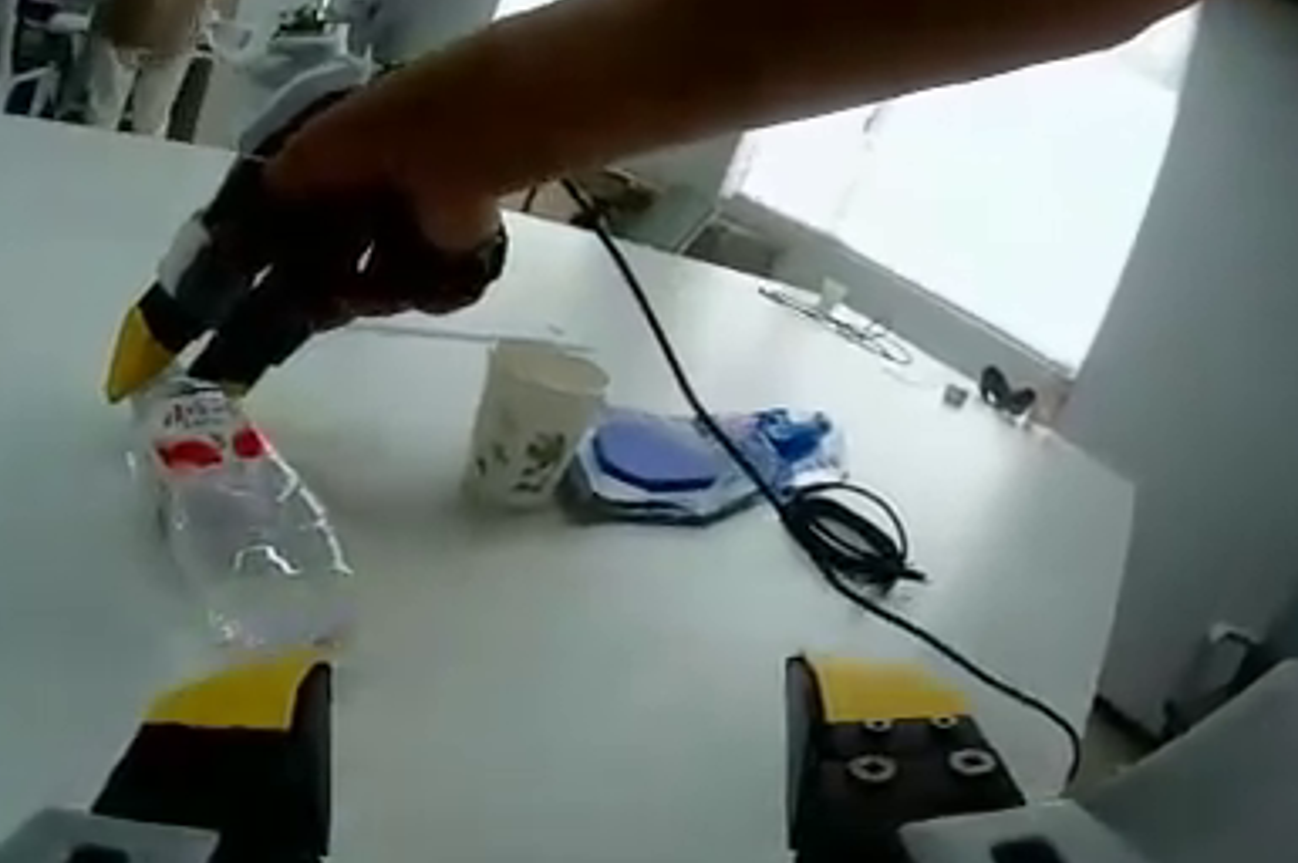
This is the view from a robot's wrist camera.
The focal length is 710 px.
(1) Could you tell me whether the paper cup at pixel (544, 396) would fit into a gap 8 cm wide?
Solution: Yes
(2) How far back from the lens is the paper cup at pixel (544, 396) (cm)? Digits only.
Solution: 36.4
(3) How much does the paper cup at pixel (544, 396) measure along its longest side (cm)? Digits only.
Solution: 9.4
